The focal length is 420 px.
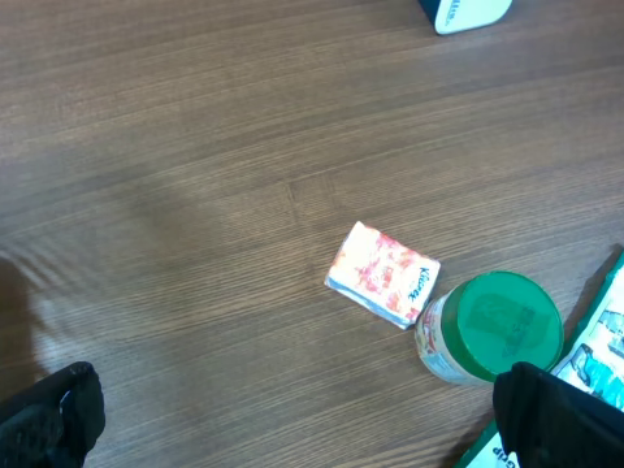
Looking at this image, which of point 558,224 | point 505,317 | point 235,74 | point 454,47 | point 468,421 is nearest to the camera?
point 505,317

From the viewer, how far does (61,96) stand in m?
0.38

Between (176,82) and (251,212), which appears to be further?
(176,82)

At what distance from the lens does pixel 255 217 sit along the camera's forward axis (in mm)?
353

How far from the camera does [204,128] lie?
0.38 meters

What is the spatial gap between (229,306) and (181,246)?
0.06 metres

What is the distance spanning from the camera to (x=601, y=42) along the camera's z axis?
45.8 cm

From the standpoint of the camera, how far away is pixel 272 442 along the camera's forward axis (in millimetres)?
293

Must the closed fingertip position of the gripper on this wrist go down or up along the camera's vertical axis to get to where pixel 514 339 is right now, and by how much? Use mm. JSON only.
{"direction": "down", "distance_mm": 28}

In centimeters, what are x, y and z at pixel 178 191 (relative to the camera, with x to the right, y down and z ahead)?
(-11.3, -3.6, 35.5)

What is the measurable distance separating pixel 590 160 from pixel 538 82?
0.314 feet

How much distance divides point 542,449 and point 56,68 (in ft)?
1.53

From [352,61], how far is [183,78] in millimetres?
166

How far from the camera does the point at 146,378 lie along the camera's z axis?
30.1 centimetres

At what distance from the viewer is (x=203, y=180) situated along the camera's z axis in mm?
361

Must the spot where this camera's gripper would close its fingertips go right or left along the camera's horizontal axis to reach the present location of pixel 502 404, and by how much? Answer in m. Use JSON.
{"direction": "right", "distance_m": 0.048}

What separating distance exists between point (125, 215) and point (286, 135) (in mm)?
155

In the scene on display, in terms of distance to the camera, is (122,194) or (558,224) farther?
(558,224)

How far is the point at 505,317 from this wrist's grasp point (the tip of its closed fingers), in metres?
0.20

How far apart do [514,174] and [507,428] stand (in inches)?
13.33

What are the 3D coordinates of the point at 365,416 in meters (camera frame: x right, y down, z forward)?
(0.039, 0.132, 0.304)

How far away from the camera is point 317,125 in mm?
390

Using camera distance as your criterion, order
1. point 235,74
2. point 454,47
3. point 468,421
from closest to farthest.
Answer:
point 468,421 → point 235,74 → point 454,47

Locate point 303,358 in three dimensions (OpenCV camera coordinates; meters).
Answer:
(-0.007, 0.093, 0.315)

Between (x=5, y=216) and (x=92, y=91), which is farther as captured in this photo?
(x=92, y=91)

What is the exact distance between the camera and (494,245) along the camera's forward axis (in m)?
0.36

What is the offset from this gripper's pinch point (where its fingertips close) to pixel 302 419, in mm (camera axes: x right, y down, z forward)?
(-5, 98, 205)
